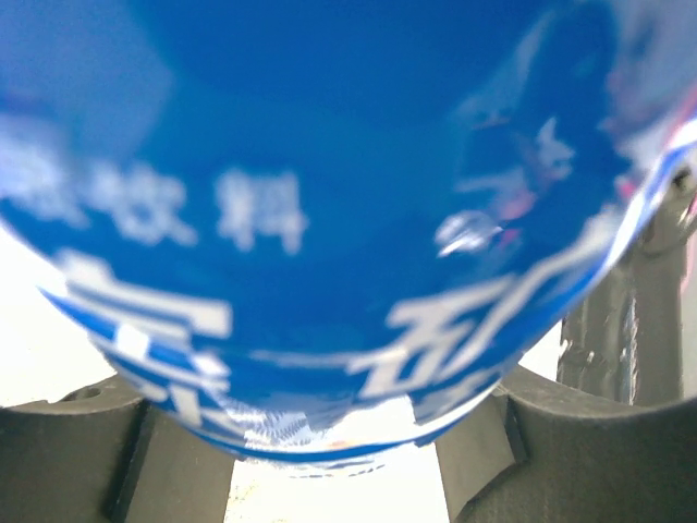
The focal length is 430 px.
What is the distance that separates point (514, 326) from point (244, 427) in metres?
0.044

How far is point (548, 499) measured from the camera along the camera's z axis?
61 millimetres

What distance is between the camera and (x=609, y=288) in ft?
1.180

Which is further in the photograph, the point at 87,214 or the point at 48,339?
the point at 48,339

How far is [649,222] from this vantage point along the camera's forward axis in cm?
39.9

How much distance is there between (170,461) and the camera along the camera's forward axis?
80mm

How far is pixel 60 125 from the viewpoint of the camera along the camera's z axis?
0.136 ft

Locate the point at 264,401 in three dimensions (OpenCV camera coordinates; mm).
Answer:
(-11, 19, 61)

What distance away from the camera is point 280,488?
0.231m

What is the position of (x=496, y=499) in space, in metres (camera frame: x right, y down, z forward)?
(0.029, 0.043, 0.078)

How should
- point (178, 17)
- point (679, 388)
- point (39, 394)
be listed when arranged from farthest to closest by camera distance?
point (679, 388), point (39, 394), point (178, 17)

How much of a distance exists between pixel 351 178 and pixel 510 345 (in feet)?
0.123

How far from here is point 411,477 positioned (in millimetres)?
255

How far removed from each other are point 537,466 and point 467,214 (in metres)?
0.042

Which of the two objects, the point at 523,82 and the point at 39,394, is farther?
the point at 39,394

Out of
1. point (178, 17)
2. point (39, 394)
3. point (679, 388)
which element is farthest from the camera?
point (679, 388)

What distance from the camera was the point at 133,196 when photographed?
44 millimetres

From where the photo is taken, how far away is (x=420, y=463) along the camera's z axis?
0.259 metres

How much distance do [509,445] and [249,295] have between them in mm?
51

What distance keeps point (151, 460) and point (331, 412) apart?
3.5 centimetres

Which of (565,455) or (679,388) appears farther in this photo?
(679,388)

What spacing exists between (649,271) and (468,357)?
410 millimetres

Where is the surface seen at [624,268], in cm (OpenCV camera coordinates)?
(25.0, 0.3, 37.2)
